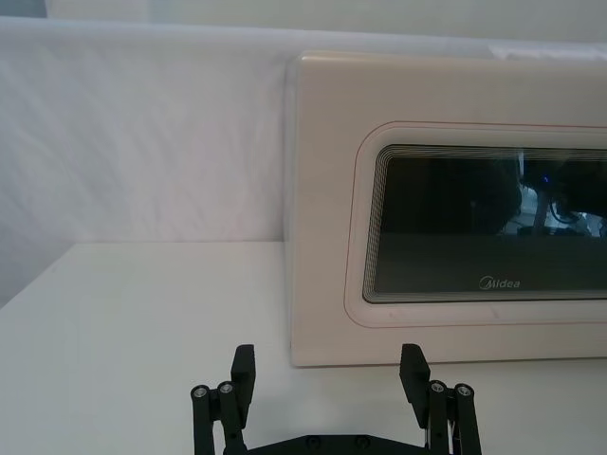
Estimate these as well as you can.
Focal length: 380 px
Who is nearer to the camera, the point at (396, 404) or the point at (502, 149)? the point at (502, 149)
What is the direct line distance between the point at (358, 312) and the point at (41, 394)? 262 millimeters
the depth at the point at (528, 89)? 230 millimeters
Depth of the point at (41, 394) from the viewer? 299 millimeters
